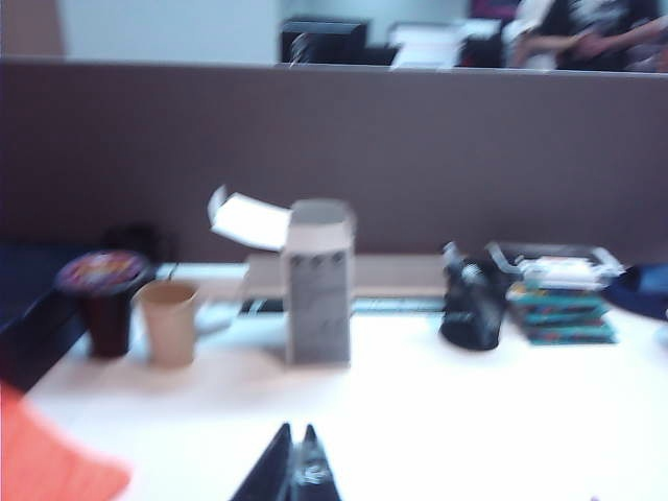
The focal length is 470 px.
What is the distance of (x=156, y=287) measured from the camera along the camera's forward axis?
1.962 feet

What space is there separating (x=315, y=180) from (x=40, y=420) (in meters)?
0.480

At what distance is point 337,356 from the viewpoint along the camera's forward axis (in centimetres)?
59.1

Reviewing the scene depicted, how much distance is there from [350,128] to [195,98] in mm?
234

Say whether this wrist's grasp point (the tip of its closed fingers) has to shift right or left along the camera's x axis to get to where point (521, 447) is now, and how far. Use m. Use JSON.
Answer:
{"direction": "right", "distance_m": 0.189}

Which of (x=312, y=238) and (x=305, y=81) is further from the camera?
(x=305, y=81)

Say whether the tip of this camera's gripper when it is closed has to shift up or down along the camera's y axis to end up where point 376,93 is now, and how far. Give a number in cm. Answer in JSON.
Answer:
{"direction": "up", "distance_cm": 27.5}

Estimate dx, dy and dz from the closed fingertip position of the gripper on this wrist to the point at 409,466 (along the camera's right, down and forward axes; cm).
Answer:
(7.3, 16.8, 36.1)

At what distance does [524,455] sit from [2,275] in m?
0.671

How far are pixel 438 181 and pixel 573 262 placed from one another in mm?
240

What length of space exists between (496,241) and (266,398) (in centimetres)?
48.2

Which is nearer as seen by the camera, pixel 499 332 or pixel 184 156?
pixel 499 332

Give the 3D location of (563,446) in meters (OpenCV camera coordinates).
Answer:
(0.223, 0.197, 0.483)

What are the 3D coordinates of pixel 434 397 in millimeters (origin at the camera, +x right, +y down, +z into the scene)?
(106, 168, 548)

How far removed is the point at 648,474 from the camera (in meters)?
0.448

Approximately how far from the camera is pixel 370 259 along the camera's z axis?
80.7 cm

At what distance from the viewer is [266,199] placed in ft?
2.541

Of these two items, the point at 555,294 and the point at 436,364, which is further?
the point at 555,294

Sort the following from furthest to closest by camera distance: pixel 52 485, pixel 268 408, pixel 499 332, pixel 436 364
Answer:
pixel 499 332
pixel 436 364
pixel 268 408
pixel 52 485

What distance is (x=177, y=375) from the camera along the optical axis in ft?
1.910

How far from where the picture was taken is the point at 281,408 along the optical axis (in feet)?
1.735

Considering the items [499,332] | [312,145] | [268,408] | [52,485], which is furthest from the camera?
[312,145]

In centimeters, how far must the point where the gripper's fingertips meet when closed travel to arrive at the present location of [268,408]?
46.0

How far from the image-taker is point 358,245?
81.3cm

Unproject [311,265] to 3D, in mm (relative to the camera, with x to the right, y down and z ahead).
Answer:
(-36, 16, 537)

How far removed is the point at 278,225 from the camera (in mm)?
579

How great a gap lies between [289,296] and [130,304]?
20.3 cm
